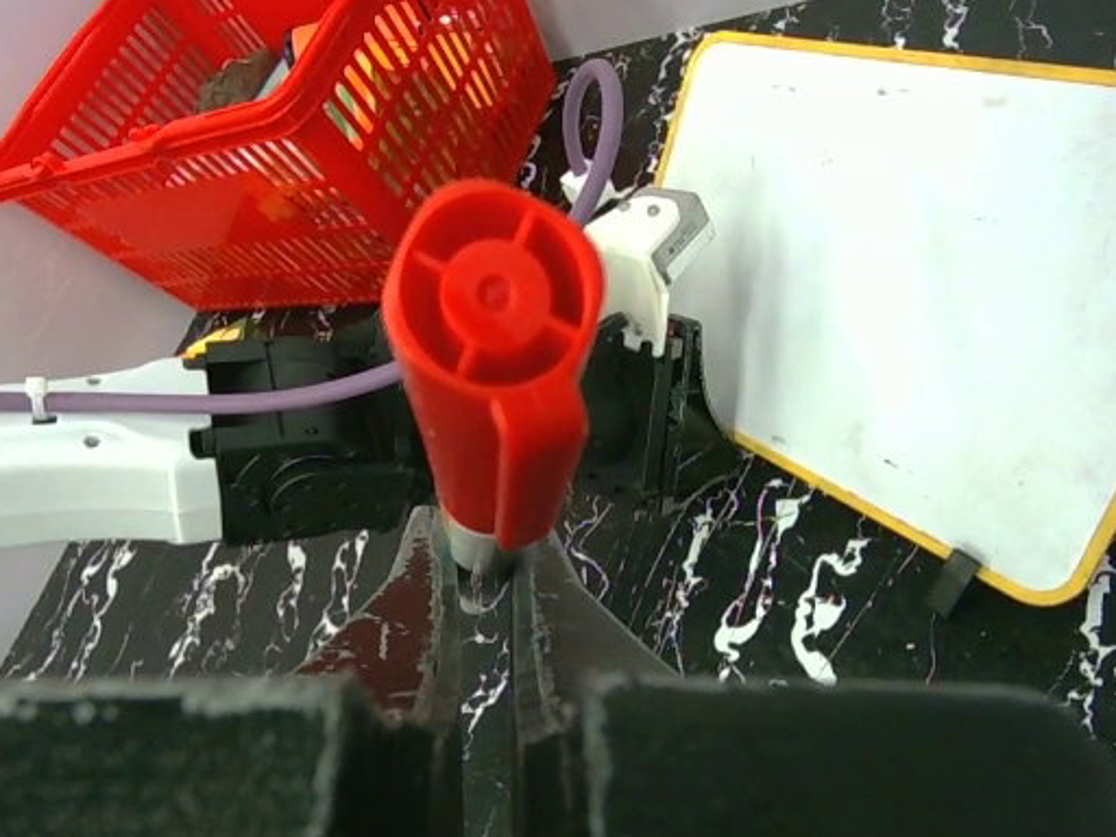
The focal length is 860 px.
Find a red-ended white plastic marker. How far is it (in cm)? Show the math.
Location: (495, 284)
Endpoints: (408, 392), (594, 337)
Size in pixels = sqrt((594 - 408)^2 + (392 - 337)^2) = 194 px
True size ≈ 1.6 cm
Distance from the camera = focal length * true size / size in pixels = 860 * 1.6 / 194 = 7.1 cm
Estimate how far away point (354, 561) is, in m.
0.619
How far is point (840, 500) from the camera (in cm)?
43.6
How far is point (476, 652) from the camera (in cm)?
52.6
